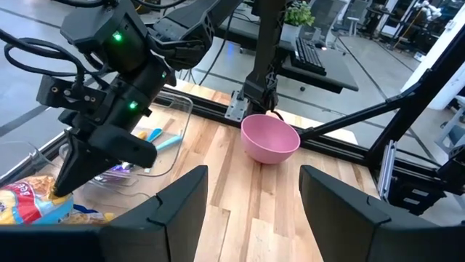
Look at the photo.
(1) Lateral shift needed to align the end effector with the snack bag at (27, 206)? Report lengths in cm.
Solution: About 25.4cm to the left, I think.
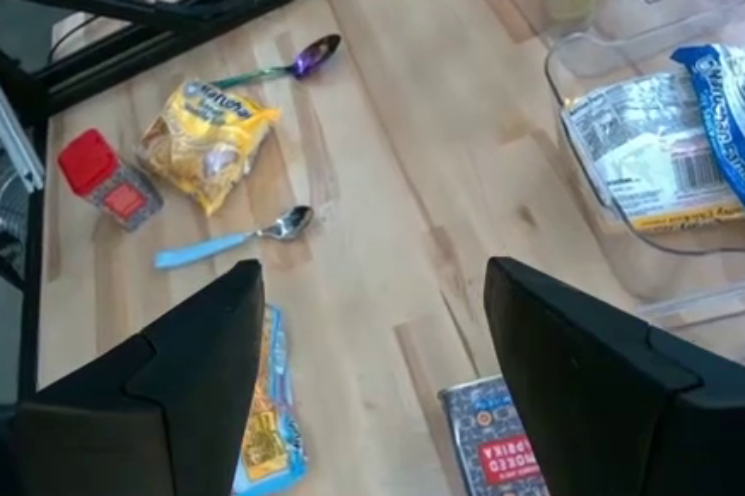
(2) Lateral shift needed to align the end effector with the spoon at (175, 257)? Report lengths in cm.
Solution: About 15.4cm to the left, I think.
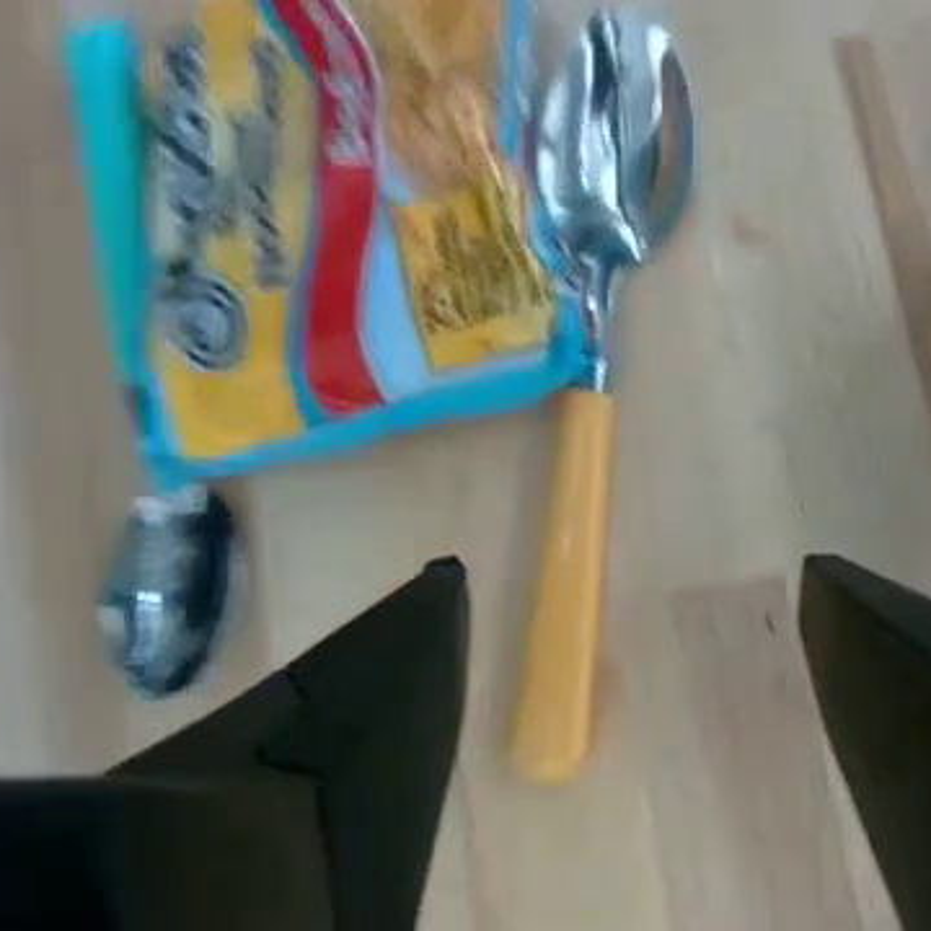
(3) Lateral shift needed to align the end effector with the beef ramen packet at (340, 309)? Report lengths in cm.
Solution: About 6.4cm to the left, I think.
